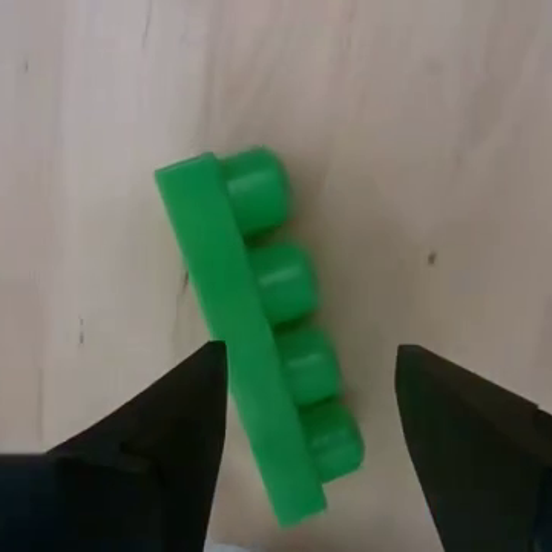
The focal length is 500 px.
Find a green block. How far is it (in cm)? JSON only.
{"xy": [224, 193], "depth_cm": 14.1}
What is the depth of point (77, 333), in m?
0.19
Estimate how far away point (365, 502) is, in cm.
21.0
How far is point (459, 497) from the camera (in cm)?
7.8
